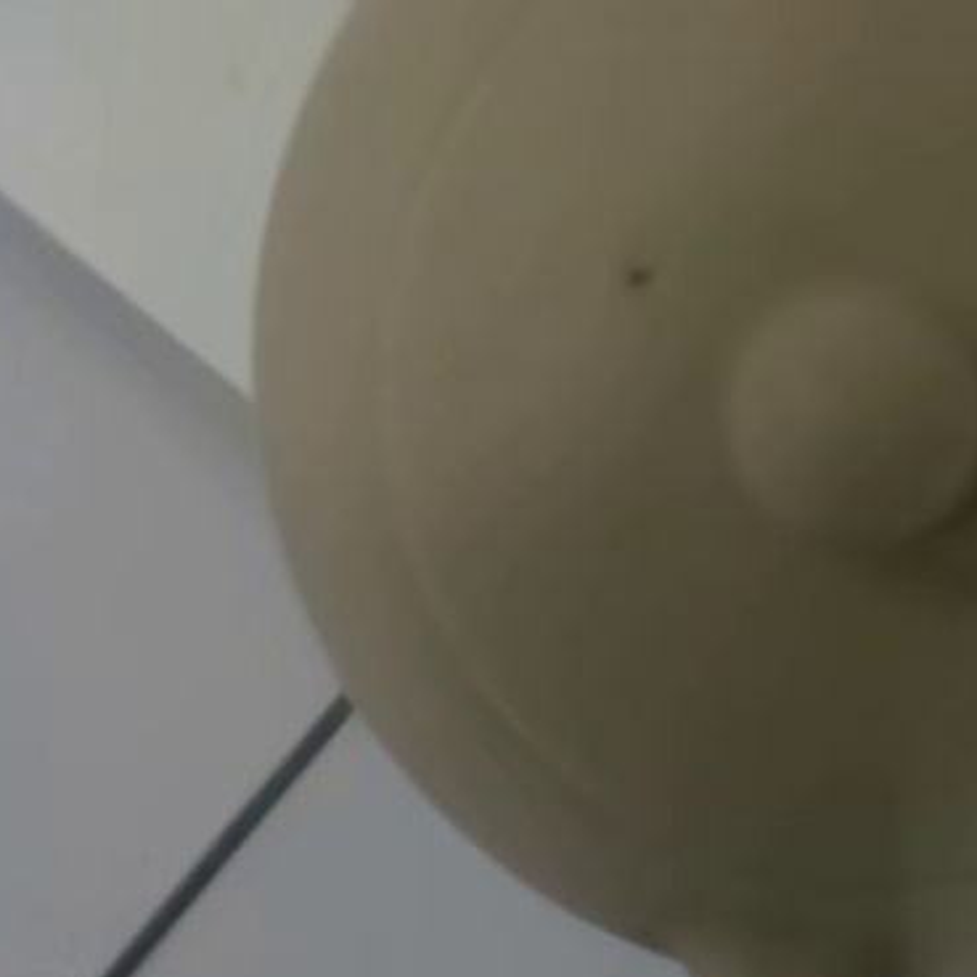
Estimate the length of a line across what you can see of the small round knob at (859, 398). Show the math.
True size ≈ 1.6 cm
Endpoints: (859, 287), (859, 544)
Size in the image = 544 − 287 = 257 px
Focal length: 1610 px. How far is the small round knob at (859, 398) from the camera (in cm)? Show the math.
Distance from the camera = focal length × true size / size in the image = 1610 × 1.6 / 257 = 10.0 cm
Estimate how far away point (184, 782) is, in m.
0.348
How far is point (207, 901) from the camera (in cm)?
34.6
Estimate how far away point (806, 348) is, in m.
0.102
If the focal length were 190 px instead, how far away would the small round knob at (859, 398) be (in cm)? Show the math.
Distance from the camera = focal length × true size / size in the image = 190 × 1.6 / 257 = 1.2 cm
